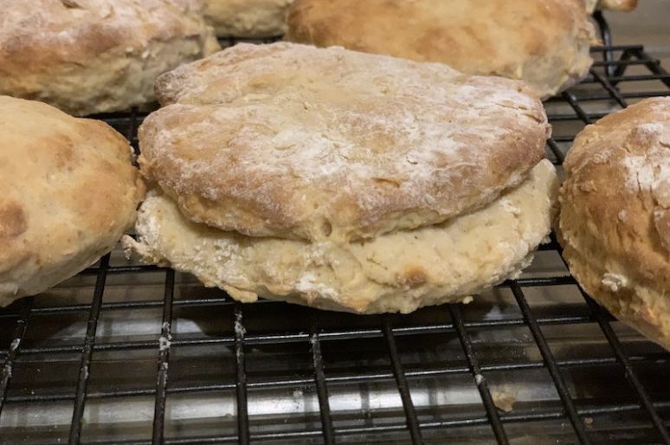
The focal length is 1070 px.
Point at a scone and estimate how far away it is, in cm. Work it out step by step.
Pixel: (342, 178)
Opposite edges: (141, 168), (557, 189)
Apparent size = √((557 - 141)² + (189 - 168)²) = 417 px
Actual size ≈ 8.5 cm
Distance from the camera = focal length · actual size / apparent size = 1070 · 8.5 / 417 = 21.8 cm
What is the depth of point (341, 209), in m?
0.207
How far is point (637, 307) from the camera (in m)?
0.207
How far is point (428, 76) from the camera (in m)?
0.251
